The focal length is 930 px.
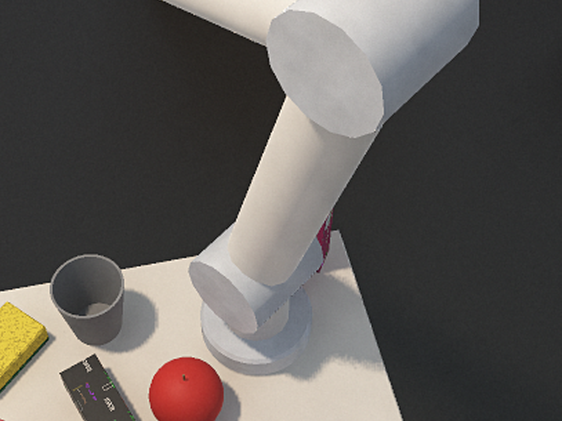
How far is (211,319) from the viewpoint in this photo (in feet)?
3.55

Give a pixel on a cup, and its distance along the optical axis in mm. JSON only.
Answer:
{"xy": [90, 296], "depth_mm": 1115}

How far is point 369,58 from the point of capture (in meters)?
0.57

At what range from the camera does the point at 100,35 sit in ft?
8.50

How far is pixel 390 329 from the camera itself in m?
2.06

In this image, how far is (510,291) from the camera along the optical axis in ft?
6.97

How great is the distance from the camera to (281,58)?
25.01 inches
